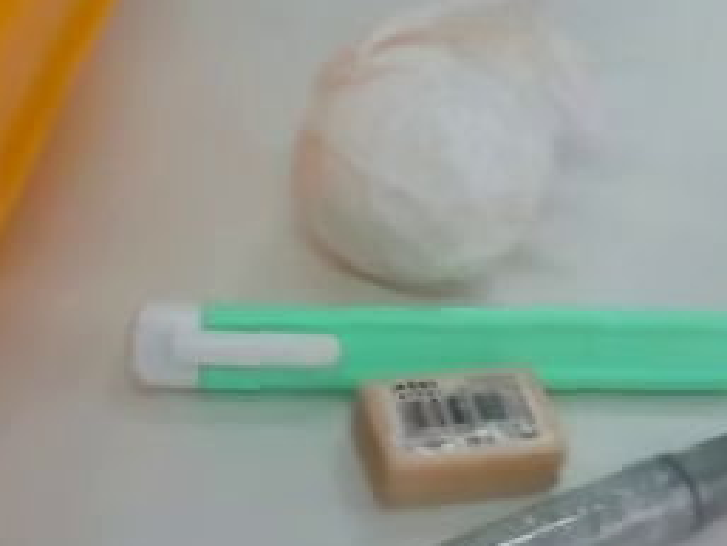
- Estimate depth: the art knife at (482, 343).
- Looks like 31.7 centimetres.
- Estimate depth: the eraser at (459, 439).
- Looks like 29.5 centimetres.
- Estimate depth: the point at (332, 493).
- Looks like 29.8 centimetres.
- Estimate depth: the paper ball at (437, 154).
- Looks like 31.6 centimetres.
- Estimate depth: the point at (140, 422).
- Looks like 30.5 centimetres.
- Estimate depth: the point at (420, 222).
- Looks like 31.9 centimetres.
